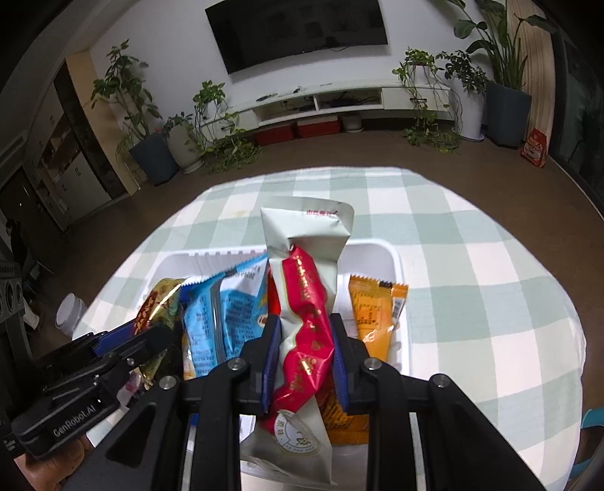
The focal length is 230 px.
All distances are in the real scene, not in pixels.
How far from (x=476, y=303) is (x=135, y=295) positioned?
425 millimetres

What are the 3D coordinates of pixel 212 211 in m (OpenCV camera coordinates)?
(-0.143, -0.078, 0.341)

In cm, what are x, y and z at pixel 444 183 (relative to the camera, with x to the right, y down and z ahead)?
(76.8, -41.8, 102.8)

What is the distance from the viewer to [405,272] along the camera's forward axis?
20.5 centimetres

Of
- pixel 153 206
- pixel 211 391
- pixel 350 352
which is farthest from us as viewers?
pixel 153 206

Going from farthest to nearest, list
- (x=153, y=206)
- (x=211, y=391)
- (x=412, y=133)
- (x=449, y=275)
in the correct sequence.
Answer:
1. (x=153, y=206)
2. (x=412, y=133)
3. (x=449, y=275)
4. (x=211, y=391)

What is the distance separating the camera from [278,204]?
0.123m

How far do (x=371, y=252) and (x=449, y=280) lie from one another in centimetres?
8.2

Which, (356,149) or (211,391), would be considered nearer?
(211,391)

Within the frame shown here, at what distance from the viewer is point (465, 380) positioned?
0.127 m

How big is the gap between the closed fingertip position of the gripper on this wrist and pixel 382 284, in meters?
0.065

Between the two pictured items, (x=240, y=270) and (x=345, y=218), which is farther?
(x=240, y=270)

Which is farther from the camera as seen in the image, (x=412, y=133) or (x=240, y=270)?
(x=412, y=133)

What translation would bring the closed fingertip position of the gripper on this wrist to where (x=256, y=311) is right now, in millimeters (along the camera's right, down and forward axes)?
(-31, -3, 20)

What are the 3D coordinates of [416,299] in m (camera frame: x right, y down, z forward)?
(0.101, 0.034, 0.185)

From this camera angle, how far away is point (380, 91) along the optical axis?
1271 millimetres

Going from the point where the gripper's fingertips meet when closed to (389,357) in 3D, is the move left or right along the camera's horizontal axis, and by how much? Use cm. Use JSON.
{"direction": "right", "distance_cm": 5.8}

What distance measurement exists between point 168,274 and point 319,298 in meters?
0.233

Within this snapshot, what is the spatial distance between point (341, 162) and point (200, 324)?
1420 mm

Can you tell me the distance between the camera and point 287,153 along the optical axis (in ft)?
5.388

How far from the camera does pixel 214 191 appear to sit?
382 millimetres

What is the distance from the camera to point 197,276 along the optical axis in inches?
10.38

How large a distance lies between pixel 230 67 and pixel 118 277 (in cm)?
201.5

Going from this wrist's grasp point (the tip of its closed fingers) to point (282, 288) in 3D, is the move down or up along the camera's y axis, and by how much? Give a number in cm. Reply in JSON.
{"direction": "up", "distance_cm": 2.3}

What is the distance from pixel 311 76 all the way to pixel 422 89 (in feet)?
2.987

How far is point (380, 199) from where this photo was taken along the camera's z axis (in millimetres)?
280

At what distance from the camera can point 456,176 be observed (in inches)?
41.22
